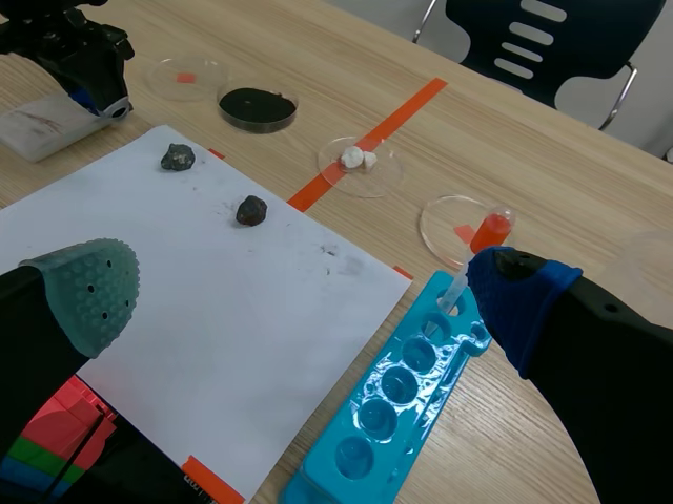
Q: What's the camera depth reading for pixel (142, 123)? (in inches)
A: Approximately 16.0 inches.
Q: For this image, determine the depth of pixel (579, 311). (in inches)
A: Approximately 3.1 inches.
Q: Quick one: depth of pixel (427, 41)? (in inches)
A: Approximately 41.8 inches.
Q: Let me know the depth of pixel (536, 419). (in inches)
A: Approximately 11.2 inches.
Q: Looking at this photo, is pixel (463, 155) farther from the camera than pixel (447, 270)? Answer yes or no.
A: Yes.
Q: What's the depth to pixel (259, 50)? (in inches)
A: Approximately 20.5 inches.
